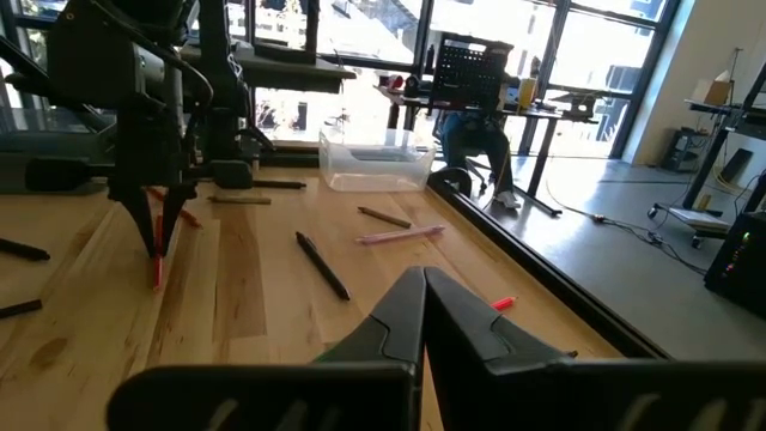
1. how far from the thin pink stick are the gripper tips right now
In centimeters, please. No need to be exact. Don't use digits.
forty centimetres
